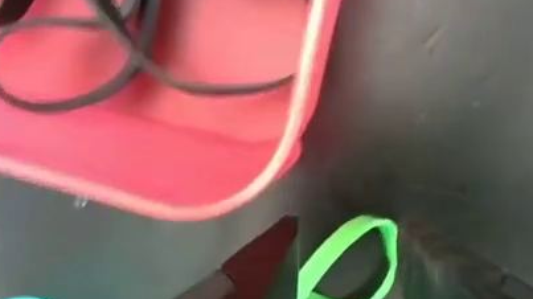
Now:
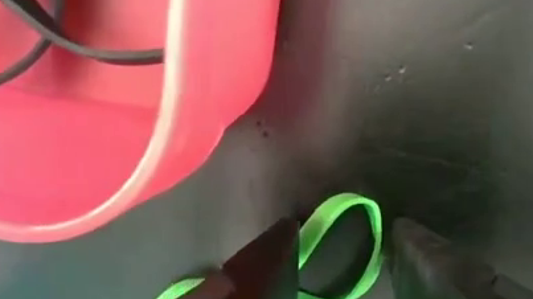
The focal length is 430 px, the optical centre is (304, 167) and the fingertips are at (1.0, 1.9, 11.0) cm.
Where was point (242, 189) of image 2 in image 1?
[278, 207]
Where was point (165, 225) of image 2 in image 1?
[216, 231]
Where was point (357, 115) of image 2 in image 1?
[383, 151]
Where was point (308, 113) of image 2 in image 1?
[340, 147]
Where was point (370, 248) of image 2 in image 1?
[387, 266]
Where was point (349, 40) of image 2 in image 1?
[380, 90]
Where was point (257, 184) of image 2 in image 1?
[290, 203]
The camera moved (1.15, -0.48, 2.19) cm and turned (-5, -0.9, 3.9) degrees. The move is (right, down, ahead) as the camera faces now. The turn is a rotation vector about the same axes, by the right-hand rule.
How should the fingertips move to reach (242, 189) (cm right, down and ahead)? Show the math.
Match in image 1: (278, 207)
Lens distortion: small
With the camera's turn undone = (278, 207) rotated by (5, 0.9, -3.9) degrees = (286, 171)
Disparity in x = 286 - 242 = 44 px
Pixels from centre = 286 - 304 = -18 px
Depth = (focal length * move right - pixels from centre * move ahead) / disparity = (430 * 1.15 - (-18) * 2.19) / 44 = (494.5 - (-39.42)) / 44 = 533.92 / 44 = 12.1 cm
Right of the camera = (x - centre x) * depth / focal length = (242 - 304) * 12.1 / 430 = -1.7 cm
Down from the camera = (y - centre y) * depth / focal length = (189 - 167) * 12.1 / 430 = 0.6 cm
From the fingertips = (right, down, depth) - fingertips = (-1.7, 0.6, 12.1) - (1.0, 1.9, 11.0) = (-2.7, -1.3, 1.1) cm
If I closed now, would that point be between the fingertips? no
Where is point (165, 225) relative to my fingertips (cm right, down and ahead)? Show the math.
Match in image 1: (216, 231)
Lens distortion: small
With the camera's turn undone = (216, 231) rotated by (5, 0.9, -3.9) degrees = (227, 198)
Disparity in x = 227 - 165 = 62 px
Pixels from centre = 227 - 304 = -77 px
Depth = (focal length * move right - pixels from centre * move ahead) / disparity = (430 * 1.15 - (-77) * 2.19) / 62 = (494.5 - (-168.63)) / 62 = 663.13 / 62 = 10.7 cm
Right of the camera = (x - centre x) * depth / focal length = (165 - 304) * 10.7 / 430 = -3.5 cm
Down from the camera = (y - centre y) * depth / focal length = (225 - 167) * 10.7 / 430 = 1.4 cm
From the fingertips = (right, down, depth) - fingertips = (-3.5, 1.4, 10.7) - (1.0, 1.9, 11.0) = (-4.5, -0.5, -0.3) cm
If I closed now, would that point be between the fingertips? maybe
